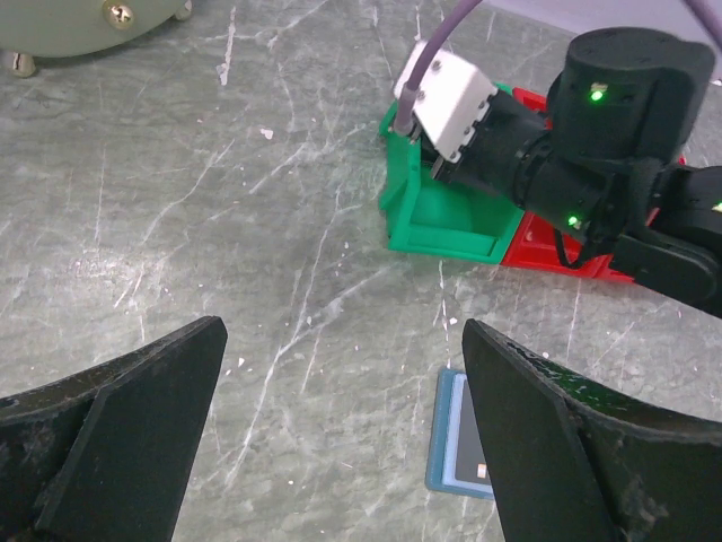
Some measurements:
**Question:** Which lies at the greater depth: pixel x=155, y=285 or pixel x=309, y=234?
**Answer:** pixel x=309, y=234

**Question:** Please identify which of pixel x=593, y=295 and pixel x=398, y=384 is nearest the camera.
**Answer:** pixel x=398, y=384

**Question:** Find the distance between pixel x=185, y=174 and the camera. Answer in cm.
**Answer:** 39.4

